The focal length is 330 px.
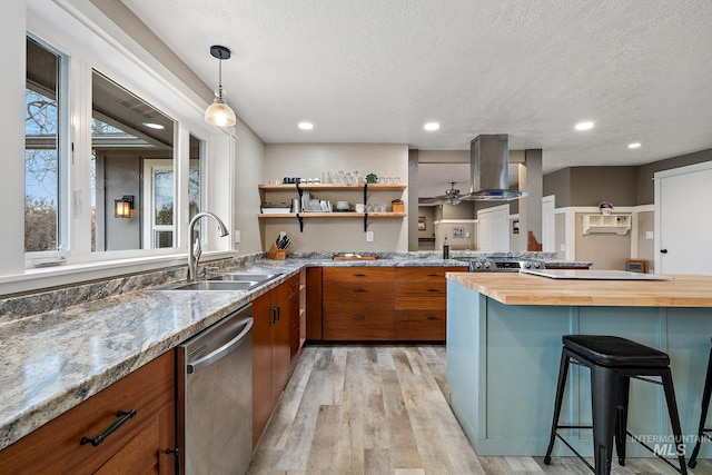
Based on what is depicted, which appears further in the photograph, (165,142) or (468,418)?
(165,142)

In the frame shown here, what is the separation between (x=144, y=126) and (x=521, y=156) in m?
4.22

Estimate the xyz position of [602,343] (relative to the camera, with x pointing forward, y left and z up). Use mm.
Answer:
(1407, -1052, -451)

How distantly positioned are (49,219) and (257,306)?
38.2 inches

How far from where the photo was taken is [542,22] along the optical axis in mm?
1787

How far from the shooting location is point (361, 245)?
4.10 m

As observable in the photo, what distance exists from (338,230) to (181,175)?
2.01 meters

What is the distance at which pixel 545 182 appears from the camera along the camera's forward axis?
20.2 feet

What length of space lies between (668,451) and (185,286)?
267cm

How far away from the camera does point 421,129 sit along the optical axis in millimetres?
3547

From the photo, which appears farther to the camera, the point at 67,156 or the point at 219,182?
the point at 219,182

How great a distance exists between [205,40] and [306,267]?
2.08 meters

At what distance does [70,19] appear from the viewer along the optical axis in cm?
138

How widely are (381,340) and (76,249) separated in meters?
2.67

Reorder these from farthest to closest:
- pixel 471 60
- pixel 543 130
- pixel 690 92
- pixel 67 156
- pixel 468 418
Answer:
pixel 543 130, pixel 690 92, pixel 471 60, pixel 468 418, pixel 67 156

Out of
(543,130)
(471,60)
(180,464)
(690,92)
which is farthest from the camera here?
(543,130)

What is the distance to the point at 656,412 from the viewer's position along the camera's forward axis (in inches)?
65.0

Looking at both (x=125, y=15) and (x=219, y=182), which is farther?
(x=219, y=182)

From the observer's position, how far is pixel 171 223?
239 centimetres

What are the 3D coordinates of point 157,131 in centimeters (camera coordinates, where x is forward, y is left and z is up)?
(225, 136, 72)

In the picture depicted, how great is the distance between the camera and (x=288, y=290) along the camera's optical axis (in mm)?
2418

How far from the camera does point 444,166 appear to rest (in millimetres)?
5543

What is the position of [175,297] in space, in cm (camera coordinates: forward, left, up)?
(148, 81, -27)
